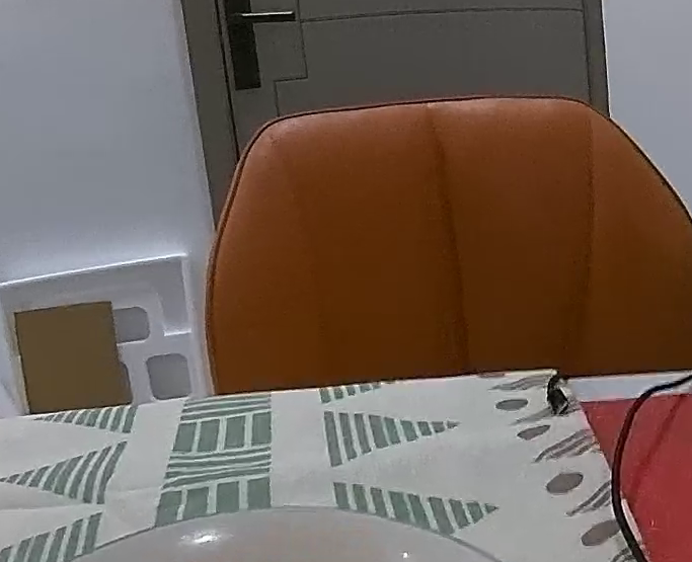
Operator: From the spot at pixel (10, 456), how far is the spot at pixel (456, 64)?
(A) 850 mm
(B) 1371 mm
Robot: B
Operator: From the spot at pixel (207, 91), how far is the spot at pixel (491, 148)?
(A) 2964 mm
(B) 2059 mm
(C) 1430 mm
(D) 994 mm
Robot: D
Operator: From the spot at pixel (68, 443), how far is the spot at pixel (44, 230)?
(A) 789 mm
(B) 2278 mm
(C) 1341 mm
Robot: C
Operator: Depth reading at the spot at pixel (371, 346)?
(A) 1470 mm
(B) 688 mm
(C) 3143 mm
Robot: B
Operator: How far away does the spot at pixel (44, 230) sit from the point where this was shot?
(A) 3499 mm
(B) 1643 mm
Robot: B
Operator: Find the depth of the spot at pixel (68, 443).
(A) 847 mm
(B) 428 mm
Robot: B
